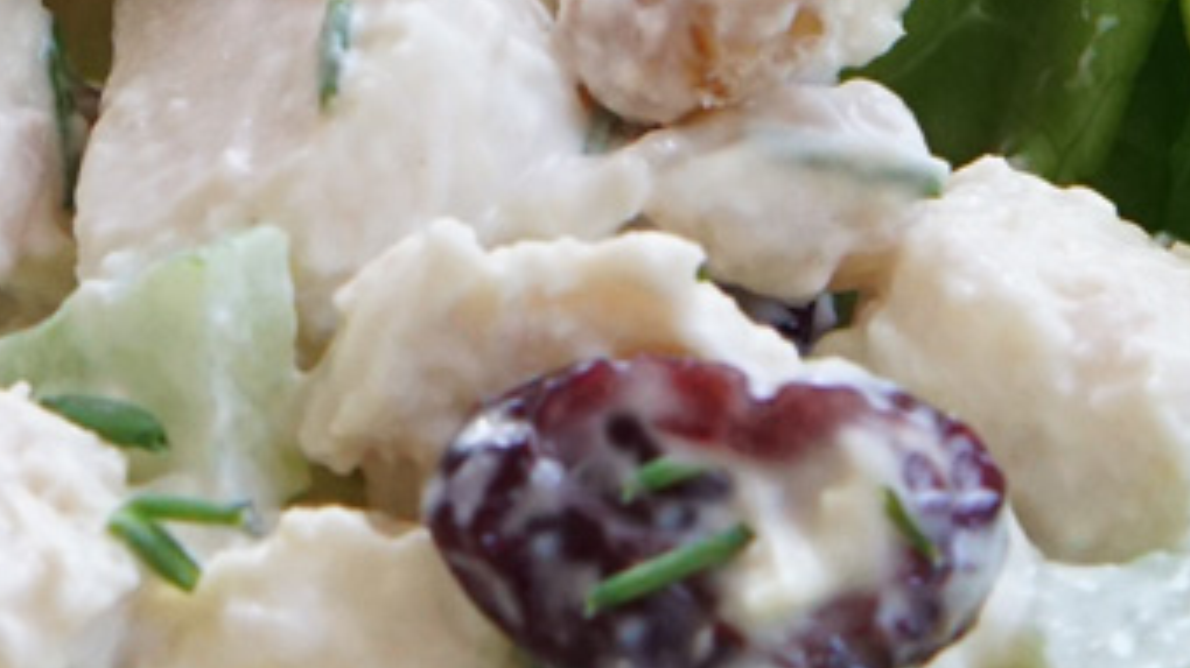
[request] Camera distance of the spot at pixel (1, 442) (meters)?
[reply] About 0.236m.
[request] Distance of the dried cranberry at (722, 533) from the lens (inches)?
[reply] About 9.1in.
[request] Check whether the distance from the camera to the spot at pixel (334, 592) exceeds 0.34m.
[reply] No.
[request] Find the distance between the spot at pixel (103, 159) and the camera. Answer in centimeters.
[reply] About 25.0cm.
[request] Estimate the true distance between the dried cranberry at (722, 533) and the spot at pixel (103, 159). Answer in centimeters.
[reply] About 2.9cm.
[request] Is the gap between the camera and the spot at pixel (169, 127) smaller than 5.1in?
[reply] No.
